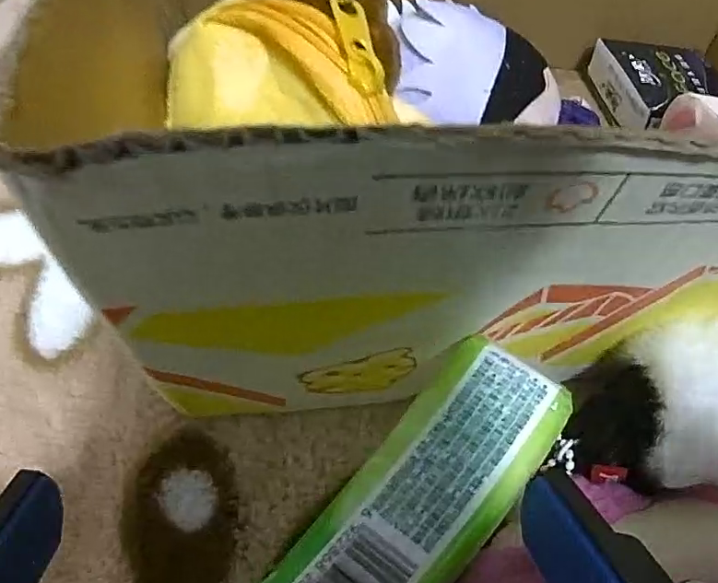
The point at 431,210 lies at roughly 7 centimeters from the camera.
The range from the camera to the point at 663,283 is 10 centimeters.
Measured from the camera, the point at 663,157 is 7 centimeters away.
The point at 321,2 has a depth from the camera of 12 centimeters.
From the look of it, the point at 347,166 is 6 centimeters from the camera.
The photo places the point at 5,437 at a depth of 15 centimeters.
